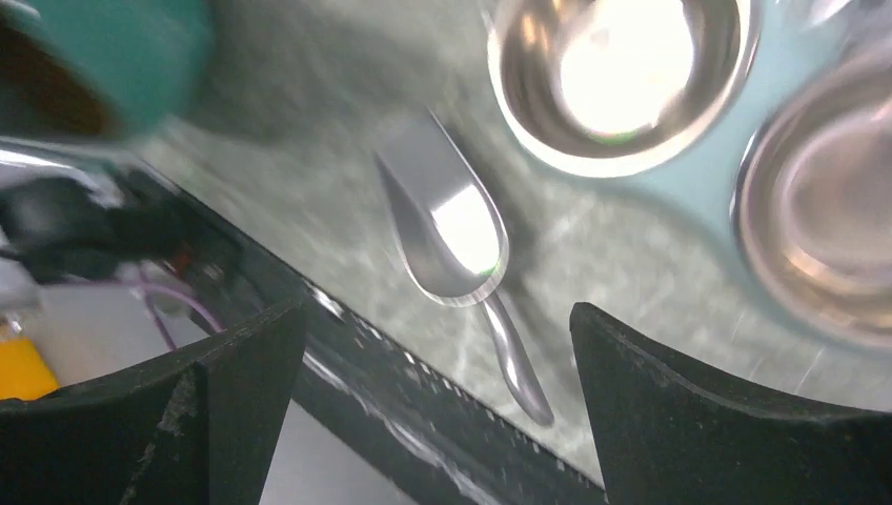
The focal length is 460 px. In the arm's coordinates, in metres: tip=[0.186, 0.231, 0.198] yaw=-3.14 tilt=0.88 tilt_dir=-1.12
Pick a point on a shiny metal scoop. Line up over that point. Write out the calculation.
Shiny metal scoop: at (447, 220)
Where the gripper would land: (574, 252)
Error right in the image ≈ -0.097 m
Error up in the image ≈ 0.020 m
Image right, in the arm's axes = (cos(yaw), sin(yaw)) = (cos(-3.14), sin(-3.14)) = (-1.000, -0.002)
Image up, in the arm's axes = (-sin(yaw), cos(yaw)) = (0.002, -1.000)
Move = error right × image right + error up × image up = -0.097 × (-1.000, -0.002) + 0.020 × (0.002, -1.000) = (0.097, -0.020) m
New position = tip + move = (0.186, 0.231) + (0.097, -0.020) = (0.283, 0.211) m
Distance to move = √(0.097² + (-0.020)²) = 0.099 m
Lined up before the move (within 0.02 m)? 0.099 ≥ 0.02, so no
